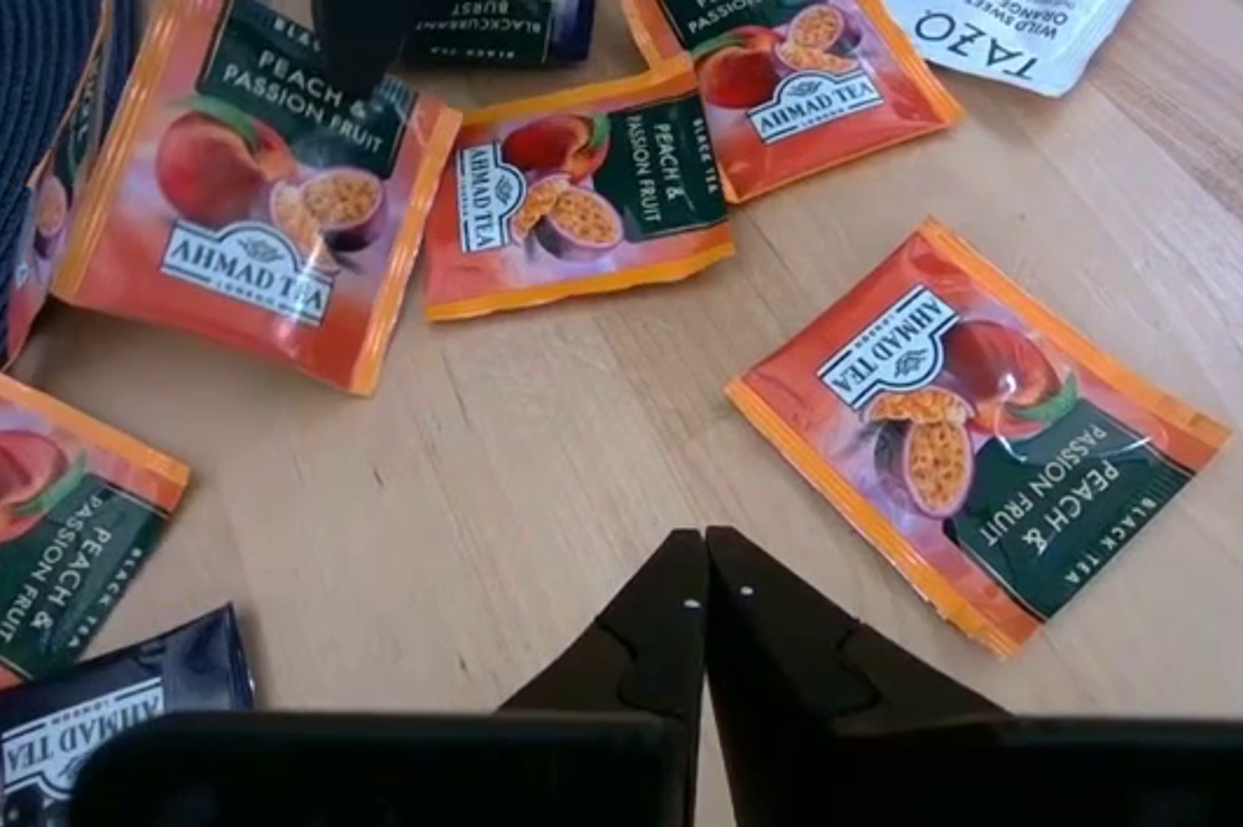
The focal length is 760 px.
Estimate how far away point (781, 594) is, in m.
0.08
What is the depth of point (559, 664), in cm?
6.5
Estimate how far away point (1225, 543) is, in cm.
14.5
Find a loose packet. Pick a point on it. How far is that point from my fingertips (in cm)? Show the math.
Where the fingertips would meet: at (707, 561), depth ≈ 11.0 cm
Loose packet: at (975, 438), depth ≈ 15.3 cm
Ahead = object depth - fingertip depth = 15.3 - 11.0 = 4.3 cm
Right of the fingertips ≈ 5.8 cm
Down from the fingertips ≈ -1.7 cm
Straight-line distance = √(ahead² + right² + down²) = √(4.3² + 5.8² + (-1.7)²) = 7.4 cm
